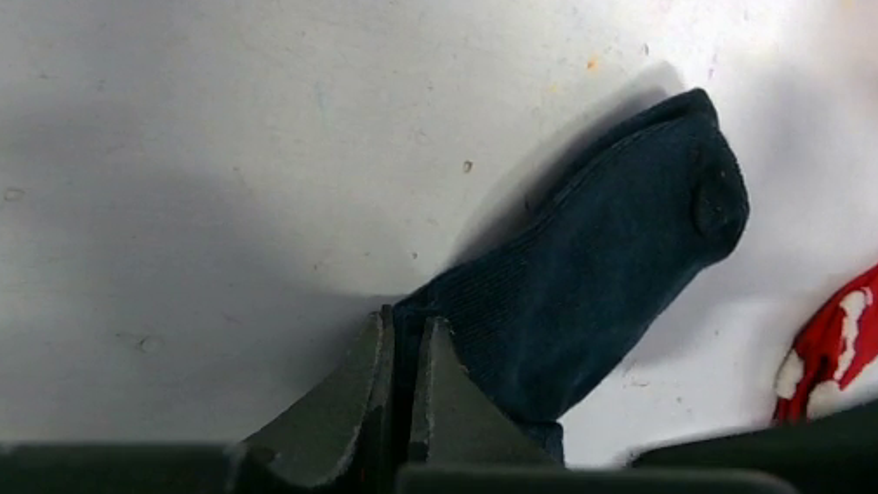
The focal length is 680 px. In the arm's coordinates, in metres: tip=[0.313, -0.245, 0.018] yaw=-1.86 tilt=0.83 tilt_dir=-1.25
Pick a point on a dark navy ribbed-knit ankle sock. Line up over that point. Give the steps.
Dark navy ribbed-knit ankle sock: pixel (546, 310)
Spot straight below the gripper: (392, 315)
Gap right in the picture: about 0.037 m
Gap up in the picture: about -0.007 m
Picture right, in the arm's axes = (cos(yaw), sin(yaw)) = (cos(-1.86), sin(-1.86)) = (-0.285, -0.958)
Picture up, in the arm's axes = (-sin(yaw), cos(yaw)) = (0.958, -0.285)
Move = gap right * picture right + gap up * picture up = 0.037 * (-0.285, -0.958) + (-0.007) * (0.958, -0.285) = (-0.017, -0.033) m
Target = tip + move = (0.313, -0.245) + (-0.017, -0.033) = (0.296, -0.278) m
Length of the move = sqrt((-0.017)^2 + (-0.033)^2) = 0.037 m
Lined up to begin with (within 0.02 m)? 0.037 >= 0.02, so no
